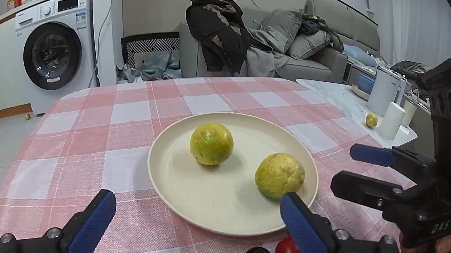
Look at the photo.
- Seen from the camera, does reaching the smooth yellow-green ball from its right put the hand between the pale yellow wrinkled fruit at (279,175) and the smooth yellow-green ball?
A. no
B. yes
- B
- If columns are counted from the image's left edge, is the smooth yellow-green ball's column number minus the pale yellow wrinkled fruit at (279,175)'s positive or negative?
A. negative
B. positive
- A
